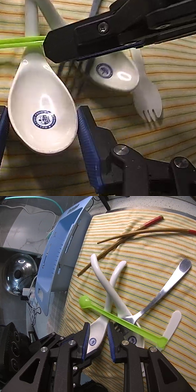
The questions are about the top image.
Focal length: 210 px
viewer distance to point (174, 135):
19.3 centimetres
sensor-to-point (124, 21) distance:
8.1 centimetres
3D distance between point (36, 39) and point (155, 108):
12.1 centimetres
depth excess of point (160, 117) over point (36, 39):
5.8 centimetres
